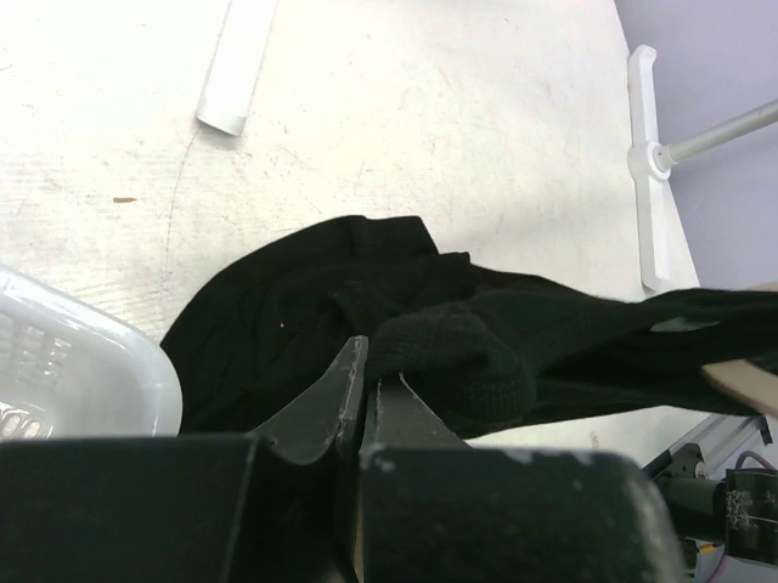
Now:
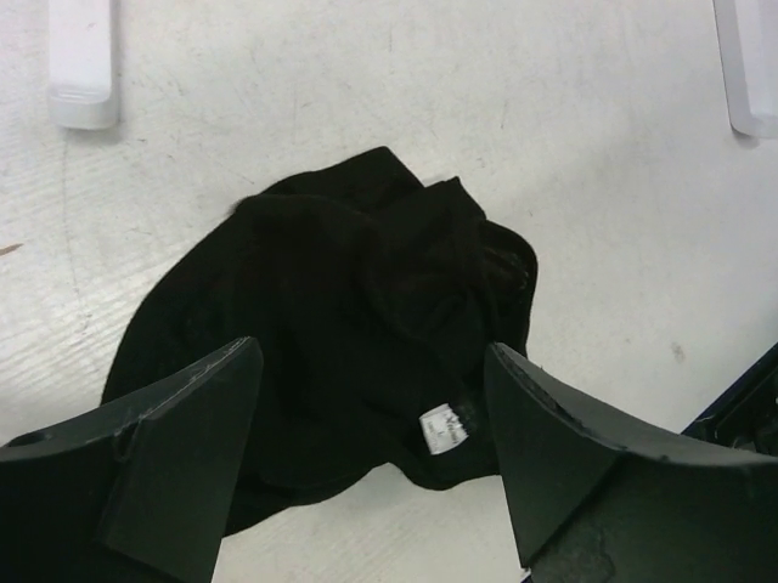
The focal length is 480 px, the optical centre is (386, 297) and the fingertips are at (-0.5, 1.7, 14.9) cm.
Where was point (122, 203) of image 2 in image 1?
[221, 194]
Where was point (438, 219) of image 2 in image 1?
[451, 273]
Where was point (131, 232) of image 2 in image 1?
[222, 218]
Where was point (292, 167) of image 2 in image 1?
[349, 209]
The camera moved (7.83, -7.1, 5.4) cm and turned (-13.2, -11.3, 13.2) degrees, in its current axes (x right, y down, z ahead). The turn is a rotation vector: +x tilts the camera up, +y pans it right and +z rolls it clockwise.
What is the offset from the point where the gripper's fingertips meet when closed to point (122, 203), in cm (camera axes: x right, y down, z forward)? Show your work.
In image 1: (221, 194)
Lens distortion: small
With the camera's turn undone = (221, 194) rotated by (13.2, 11.3, -13.2) degrees = (281, 112)
Disparity in x = 281 − 122 = 159 px
Pixels from centre = 281 − 386 = -105 px
Depth = (focal length × move right − pixels from centre × move ahead) / disparity = (480 × 7.83 − (-105) × 5.4) / 159 = (3758.4 − (-567)) / 159 = 4325.4 / 159 = 27.2 cm
Right of the camera ≈ -15.2 cm
Down from the camera ≈ -5.4 cm
Offset = (right, down, depth) − fingertips = (-15.2, -5.4, 27.2) − (-0.5, 1.7, 14.9) = (-14.7, -7.1, 12.3) cm
Between the fingers? no
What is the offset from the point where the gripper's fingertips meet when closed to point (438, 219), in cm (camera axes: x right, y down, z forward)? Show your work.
In image 1: (451, 273)
Lens distortion: small
With the camera's turn undone = (451, 273) rotated by (13.2, 11.3, -13.2) degrees = (535, 128)
Disparity in x = 535 − 438 = 97 px
Pixels from centre = 535 − 386 = 149 px
Depth = (focal length × move right − pixels from centre × move ahead) / disparity = (480 × 7.83 − 149 × 5.4) / 97 = (3758.4 − 804.6) / 97 = 2953.8 / 97 = 30.5 cm
Right of the camera = (x − centre x) × depth / focal length = (438 − 386) × 30.5 / 480 = 3.3 cm
Down from the camera = (y − centre y) × depth / focal length = (219 − 297) × 30.5 / 480 = -5.0 cm
Offset = (right, down, depth) − fingertips = (3.3, -5.0, 30.5) − (-0.5, 1.7, 14.9) = (3.8, -6.7, 15.6) cm
Between the fingers? no
